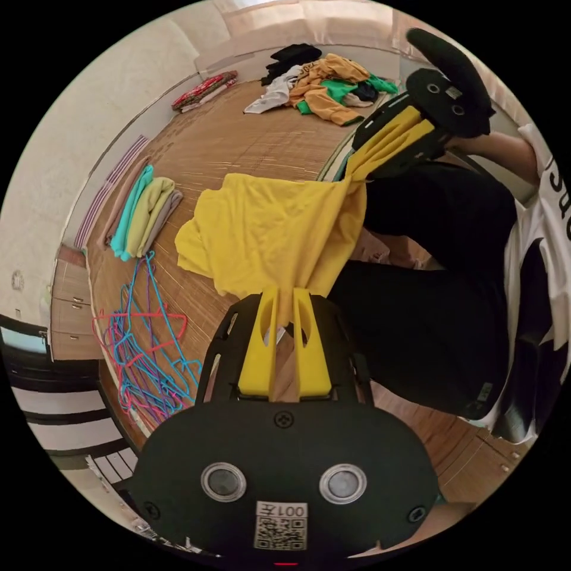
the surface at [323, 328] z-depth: 88 mm
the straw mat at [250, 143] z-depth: 382 mm
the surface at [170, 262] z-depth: 355 mm
